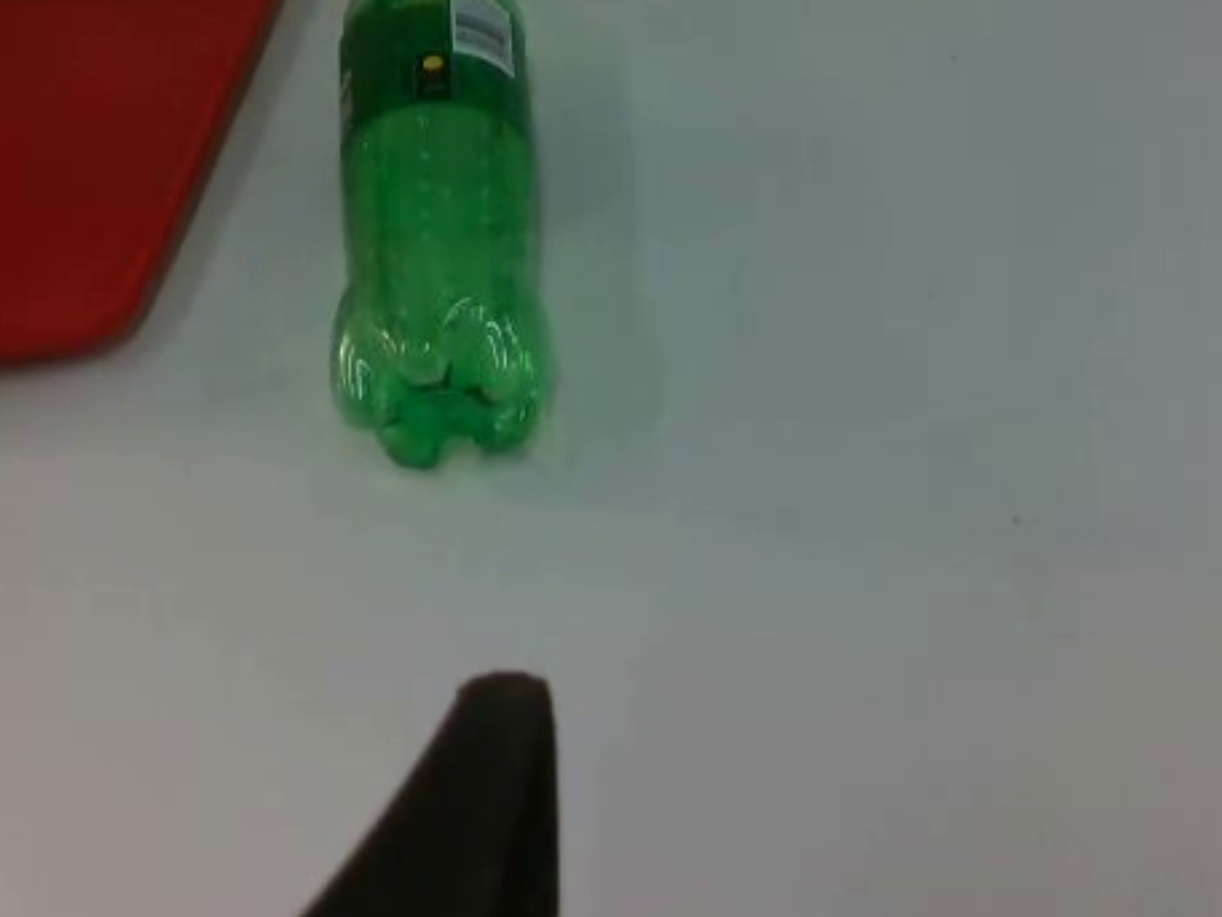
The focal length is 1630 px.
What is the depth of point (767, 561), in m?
0.45
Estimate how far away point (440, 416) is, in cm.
46.9
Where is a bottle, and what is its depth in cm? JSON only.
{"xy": [440, 347], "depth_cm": 46.4}
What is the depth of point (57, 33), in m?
0.61
